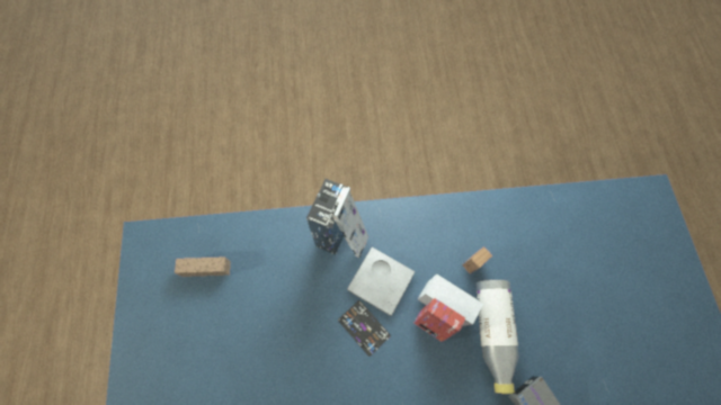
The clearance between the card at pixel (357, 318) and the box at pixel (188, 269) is 218mm.
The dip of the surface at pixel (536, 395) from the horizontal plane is 13 degrees.
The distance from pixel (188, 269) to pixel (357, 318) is 314mm.
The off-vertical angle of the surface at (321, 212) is 90 degrees.
